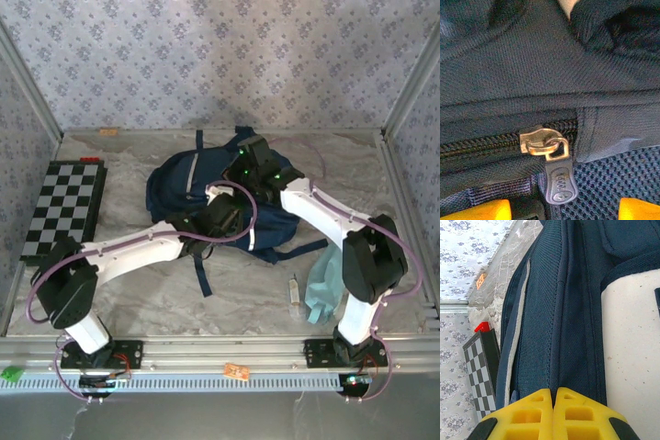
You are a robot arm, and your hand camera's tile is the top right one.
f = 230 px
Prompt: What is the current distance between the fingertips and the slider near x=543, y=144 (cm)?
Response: Roughly 3 cm

